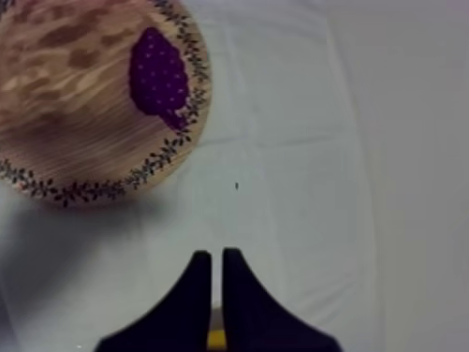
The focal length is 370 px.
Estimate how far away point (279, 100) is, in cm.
49.0
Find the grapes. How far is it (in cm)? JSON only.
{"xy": [161, 79], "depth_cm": 36.9}
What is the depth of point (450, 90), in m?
0.450
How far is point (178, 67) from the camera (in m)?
0.380
